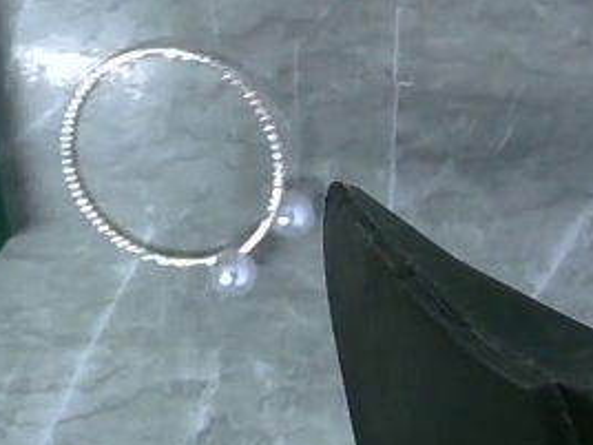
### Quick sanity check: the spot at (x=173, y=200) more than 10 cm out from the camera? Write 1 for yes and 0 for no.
1

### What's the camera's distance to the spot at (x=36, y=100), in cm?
21.2 cm from the camera.

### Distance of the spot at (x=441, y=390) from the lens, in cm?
I'd say 8.9 cm.

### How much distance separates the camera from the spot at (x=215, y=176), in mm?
That's 217 mm.

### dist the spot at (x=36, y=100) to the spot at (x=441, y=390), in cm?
They're about 15.3 cm apart.

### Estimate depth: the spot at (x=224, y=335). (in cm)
Somewhere near 23.6 cm.

